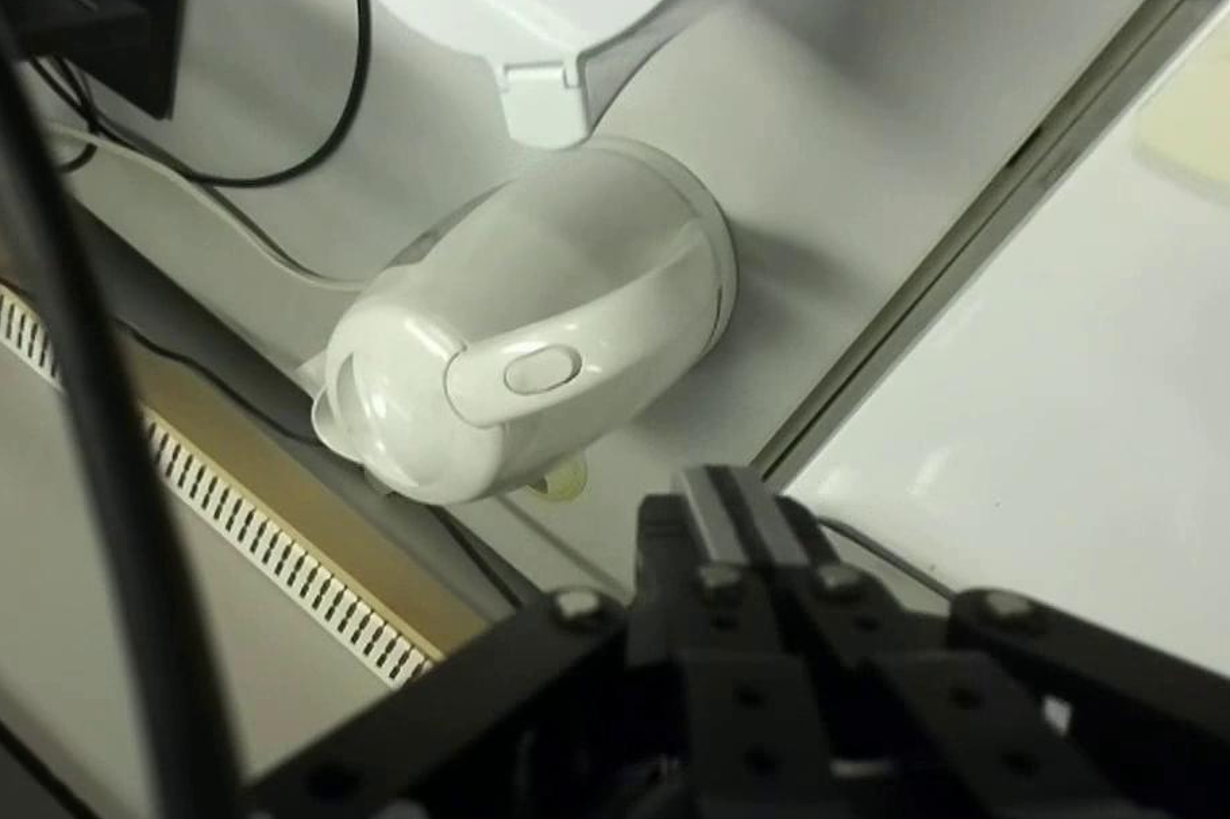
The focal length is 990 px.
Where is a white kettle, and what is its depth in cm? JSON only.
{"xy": [540, 316], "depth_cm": 49.1}
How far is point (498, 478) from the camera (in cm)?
48.1
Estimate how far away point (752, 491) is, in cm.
16.0
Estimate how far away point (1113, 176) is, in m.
0.383
